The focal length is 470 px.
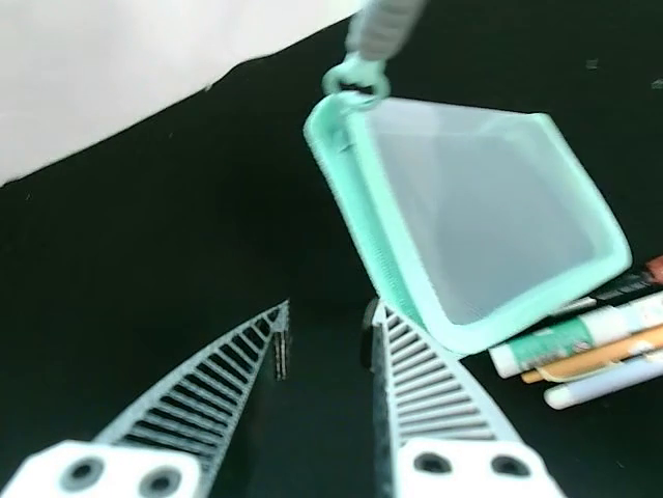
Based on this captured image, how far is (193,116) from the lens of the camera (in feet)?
1.46

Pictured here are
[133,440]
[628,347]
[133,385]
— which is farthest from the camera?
[133,385]

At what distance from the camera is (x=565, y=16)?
1.190ft

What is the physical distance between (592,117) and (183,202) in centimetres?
33.0

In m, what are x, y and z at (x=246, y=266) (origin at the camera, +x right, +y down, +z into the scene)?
(-0.061, 0.019, 0.384)

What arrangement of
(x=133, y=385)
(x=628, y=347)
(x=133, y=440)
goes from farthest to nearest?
(x=133, y=385) > (x=628, y=347) > (x=133, y=440)

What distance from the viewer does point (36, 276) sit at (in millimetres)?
436

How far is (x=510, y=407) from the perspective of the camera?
11.86 inches

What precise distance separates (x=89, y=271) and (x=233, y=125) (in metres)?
0.18

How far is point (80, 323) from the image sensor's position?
41.5 centimetres

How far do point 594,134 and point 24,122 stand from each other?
0.47 m

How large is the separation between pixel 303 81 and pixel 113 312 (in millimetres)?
261

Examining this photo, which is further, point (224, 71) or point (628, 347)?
point (224, 71)

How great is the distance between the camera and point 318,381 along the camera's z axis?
34.1 centimetres

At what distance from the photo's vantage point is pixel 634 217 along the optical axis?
31.1 centimetres

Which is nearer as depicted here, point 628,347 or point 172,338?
point 628,347

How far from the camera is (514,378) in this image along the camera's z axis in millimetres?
304

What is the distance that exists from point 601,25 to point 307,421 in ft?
1.19

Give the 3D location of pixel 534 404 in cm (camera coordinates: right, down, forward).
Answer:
(13.4, 10.2, 29.8)

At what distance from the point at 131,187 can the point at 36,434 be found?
226mm

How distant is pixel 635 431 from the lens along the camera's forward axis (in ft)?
0.92

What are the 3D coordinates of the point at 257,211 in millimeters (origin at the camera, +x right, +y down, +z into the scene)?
(-53, -26, 395)

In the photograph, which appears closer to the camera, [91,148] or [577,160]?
[577,160]
